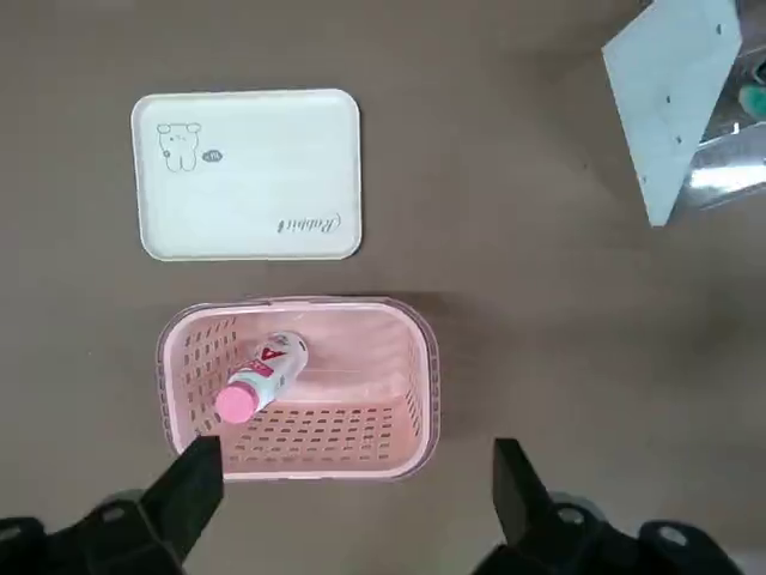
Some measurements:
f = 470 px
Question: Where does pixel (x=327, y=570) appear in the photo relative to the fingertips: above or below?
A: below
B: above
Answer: A

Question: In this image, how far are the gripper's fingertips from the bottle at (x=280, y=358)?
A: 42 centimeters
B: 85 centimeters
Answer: A

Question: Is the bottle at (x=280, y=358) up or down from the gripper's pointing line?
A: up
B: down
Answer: B

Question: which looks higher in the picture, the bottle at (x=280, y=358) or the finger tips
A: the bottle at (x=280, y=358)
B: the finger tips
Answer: A

